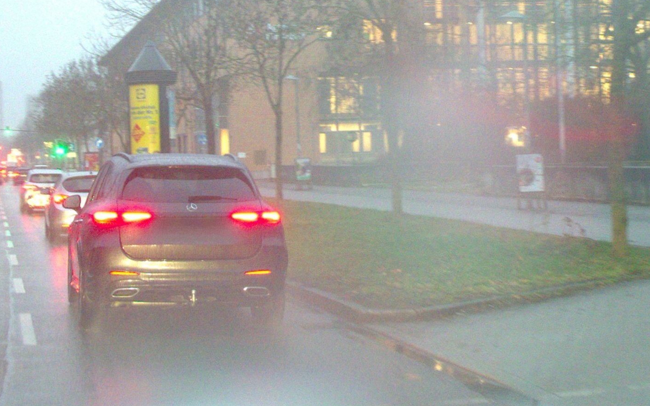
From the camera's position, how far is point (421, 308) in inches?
598

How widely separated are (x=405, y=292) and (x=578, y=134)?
129 ft

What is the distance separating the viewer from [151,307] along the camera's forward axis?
43.9ft

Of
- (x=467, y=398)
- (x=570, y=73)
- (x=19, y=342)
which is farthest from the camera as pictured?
(x=570, y=73)

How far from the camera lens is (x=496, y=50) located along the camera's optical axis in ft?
206

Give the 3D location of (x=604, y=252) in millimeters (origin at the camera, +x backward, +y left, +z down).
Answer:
(-21720, -3836, 676)

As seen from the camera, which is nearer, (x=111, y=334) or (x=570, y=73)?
(x=111, y=334)

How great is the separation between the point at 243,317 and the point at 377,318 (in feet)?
5.51

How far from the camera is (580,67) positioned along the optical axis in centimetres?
4810

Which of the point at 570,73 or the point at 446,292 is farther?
the point at 570,73

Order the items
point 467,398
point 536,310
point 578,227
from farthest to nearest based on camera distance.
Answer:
point 578,227, point 536,310, point 467,398

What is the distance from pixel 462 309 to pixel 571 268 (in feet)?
13.7

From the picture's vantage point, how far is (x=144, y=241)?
13.4 meters

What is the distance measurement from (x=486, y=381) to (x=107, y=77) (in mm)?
4376

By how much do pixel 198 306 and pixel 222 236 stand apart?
2.04 ft

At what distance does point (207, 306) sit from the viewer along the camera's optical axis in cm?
1344

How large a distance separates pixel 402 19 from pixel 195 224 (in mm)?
18980

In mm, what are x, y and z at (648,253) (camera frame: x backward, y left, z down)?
(-22413, -4576, 708)

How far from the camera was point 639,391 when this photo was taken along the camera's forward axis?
10343 millimetres

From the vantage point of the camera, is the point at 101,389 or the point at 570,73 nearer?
the point at 101,389

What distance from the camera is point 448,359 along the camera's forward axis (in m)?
12.4

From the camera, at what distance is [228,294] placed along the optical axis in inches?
531

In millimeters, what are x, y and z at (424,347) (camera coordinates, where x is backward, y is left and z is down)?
(-13297, -832, 1205)
